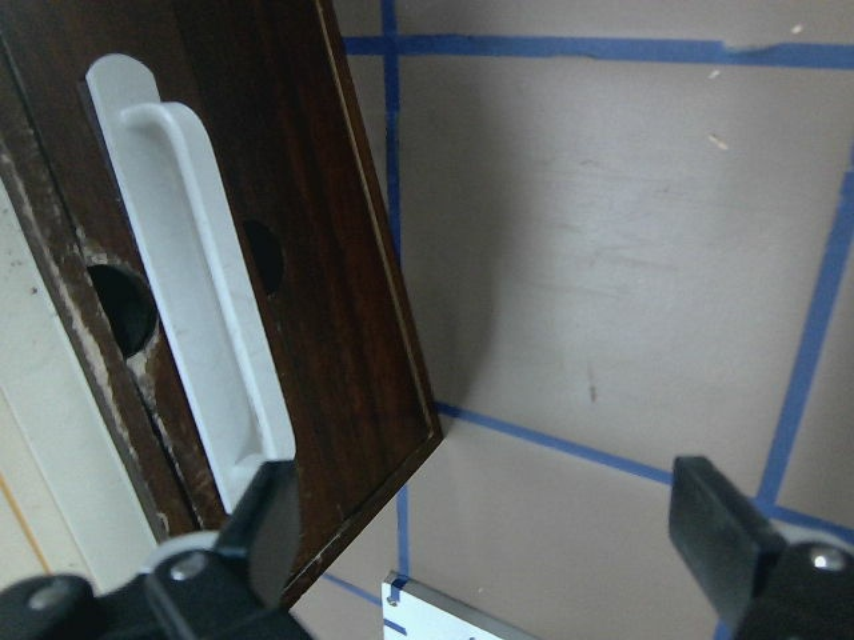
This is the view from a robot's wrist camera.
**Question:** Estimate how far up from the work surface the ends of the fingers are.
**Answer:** About 206 millimetres

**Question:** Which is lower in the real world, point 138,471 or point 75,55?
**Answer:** Point 75,55

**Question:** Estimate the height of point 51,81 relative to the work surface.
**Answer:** About 179 millimetres

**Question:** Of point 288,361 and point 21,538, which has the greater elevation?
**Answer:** Point 21,538

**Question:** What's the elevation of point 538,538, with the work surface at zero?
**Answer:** About 0 millimetres

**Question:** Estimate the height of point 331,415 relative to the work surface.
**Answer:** About 97 millimetres

